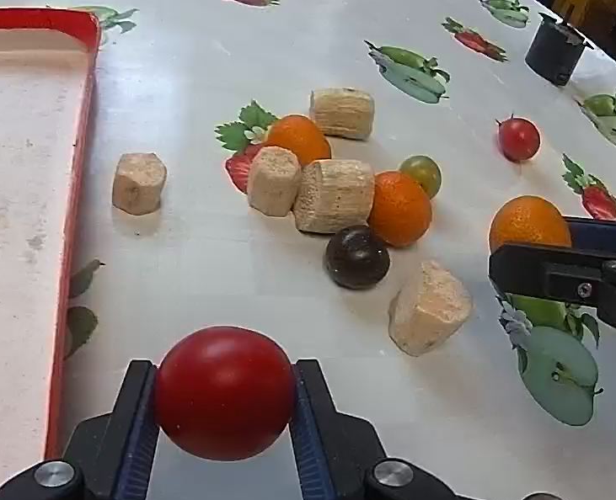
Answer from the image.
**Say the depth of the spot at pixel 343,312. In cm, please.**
I'd say 22.3 cm.

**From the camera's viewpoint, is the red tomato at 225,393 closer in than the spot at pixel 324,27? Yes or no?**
Yes

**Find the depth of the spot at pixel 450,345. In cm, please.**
Depth: 22.9 cm.

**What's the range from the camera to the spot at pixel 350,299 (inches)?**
Maybe 9.0 in.

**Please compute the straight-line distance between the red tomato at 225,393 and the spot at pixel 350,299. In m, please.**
Somewhere around 0.132 m.

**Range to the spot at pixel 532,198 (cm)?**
Roughly 19.2 cm.

